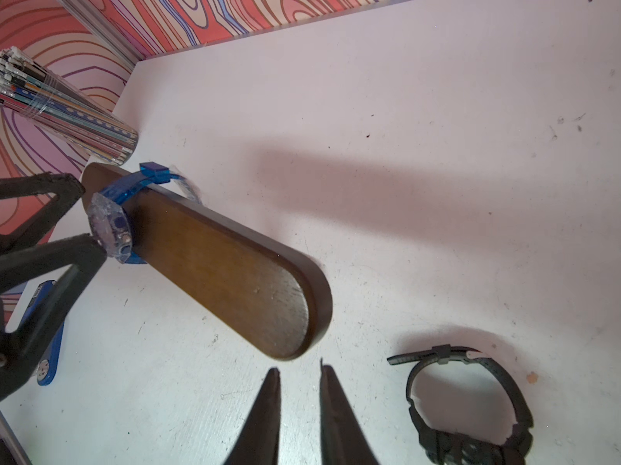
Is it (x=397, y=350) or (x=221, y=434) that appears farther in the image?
(x=221, y=434)

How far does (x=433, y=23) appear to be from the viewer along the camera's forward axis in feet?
1.07

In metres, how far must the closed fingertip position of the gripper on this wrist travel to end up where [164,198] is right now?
0.13

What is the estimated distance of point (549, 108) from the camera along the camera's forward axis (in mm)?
246

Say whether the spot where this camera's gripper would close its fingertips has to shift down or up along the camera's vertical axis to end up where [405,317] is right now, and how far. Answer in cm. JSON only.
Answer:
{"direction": "down", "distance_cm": 2.1}

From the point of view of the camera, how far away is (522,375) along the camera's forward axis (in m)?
0.20

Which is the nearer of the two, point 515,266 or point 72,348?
point 515,266

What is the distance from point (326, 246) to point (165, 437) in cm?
27.0

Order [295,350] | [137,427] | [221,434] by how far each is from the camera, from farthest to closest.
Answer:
[137,427]
[221,434]
[295,350]

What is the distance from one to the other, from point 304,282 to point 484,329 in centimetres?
18.0

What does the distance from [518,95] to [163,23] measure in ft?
2.18

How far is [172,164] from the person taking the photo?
44.5cm

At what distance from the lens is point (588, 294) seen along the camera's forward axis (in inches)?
7.74

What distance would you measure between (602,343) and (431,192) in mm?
155

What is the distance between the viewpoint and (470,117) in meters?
0.27

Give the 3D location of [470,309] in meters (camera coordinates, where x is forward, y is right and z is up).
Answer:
(0.220, 0.132, -0.059)

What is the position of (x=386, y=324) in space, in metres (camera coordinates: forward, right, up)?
(0.240, 0.069, -0.079)

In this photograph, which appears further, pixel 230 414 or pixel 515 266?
pixel 230 414

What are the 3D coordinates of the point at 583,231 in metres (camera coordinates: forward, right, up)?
(0.209, 0.211, 0.000)

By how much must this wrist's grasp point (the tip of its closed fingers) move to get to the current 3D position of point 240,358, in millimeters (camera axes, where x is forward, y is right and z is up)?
(189, -75, -79)

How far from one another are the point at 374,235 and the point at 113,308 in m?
0.40

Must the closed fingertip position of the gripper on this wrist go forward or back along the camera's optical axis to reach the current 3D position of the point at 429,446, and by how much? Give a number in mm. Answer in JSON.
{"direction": "forward", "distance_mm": 77}

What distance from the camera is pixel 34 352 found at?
0.13 metres

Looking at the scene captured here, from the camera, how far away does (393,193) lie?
0.28 metres

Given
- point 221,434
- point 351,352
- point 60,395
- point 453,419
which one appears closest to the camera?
point 453,419

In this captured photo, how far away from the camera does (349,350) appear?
9.64 inches

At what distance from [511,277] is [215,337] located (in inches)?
11.86
